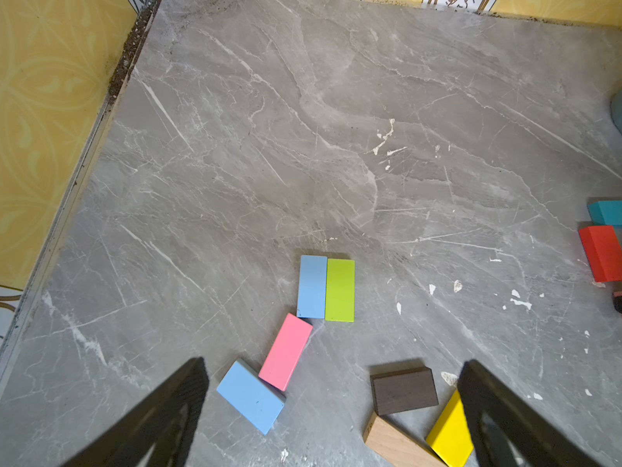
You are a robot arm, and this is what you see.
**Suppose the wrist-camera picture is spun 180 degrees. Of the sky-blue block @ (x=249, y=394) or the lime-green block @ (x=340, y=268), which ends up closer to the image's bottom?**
the lime-green block

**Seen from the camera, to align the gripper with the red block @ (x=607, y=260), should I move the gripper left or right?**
right

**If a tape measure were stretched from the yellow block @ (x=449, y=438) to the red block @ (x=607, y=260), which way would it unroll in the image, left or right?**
right

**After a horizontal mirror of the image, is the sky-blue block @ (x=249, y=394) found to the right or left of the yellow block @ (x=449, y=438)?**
right

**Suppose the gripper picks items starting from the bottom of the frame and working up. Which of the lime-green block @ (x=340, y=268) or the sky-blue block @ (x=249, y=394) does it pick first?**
the sky-blue block

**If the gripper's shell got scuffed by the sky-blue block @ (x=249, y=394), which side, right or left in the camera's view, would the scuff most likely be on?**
left

